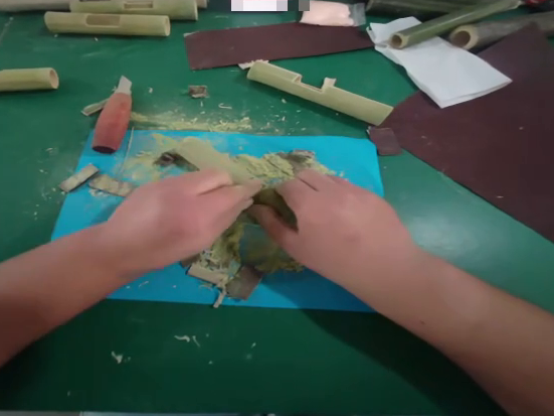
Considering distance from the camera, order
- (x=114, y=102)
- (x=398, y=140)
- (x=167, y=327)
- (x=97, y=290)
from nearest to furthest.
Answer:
(x=97, y=290), (x=167, y=327), (x=114, y=102), (x=398, y=140)

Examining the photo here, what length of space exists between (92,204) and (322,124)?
10.10 inches

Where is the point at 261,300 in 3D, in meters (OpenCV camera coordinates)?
(-0.015, 0.095, 0.272)

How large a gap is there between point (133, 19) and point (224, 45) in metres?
0.12

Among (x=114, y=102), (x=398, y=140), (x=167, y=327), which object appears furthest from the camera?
(x=398, y=140)

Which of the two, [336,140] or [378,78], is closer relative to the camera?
[336,140]

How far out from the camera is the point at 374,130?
0.34m

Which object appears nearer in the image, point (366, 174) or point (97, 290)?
point (97, 290)

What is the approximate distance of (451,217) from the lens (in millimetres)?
324

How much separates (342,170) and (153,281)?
0.713 feet

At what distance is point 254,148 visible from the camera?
0.32 metres

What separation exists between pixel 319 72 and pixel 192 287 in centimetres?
33.7

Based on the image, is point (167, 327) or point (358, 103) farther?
point (358, 103)

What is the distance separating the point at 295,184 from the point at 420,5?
1.319ft

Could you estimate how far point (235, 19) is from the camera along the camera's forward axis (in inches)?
15.14

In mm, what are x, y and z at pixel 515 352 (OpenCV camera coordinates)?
(135, 108, 229)

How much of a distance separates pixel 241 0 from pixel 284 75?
0.18 m

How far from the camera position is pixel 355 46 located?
0.39 meters

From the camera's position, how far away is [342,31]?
0.40 meters

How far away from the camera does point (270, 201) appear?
27.0 centimetres

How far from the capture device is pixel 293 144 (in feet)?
1.06

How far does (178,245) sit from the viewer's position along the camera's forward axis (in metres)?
0.22

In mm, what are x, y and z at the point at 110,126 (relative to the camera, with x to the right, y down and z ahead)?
(-163, -105, 282)
